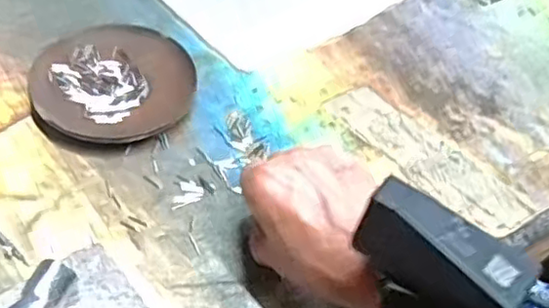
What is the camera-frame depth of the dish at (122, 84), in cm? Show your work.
Edge pixels: (27, 84), (197, 84)
Real span across the line of sight ≈ 12.2 cm
Span in pixels = 197 − 27 = 170 px
Focal length ≈ 640 px
Depth = focal length × real span ÷ span in pixels = 640 × 12.2 ÷ 170 = 45.9 cm
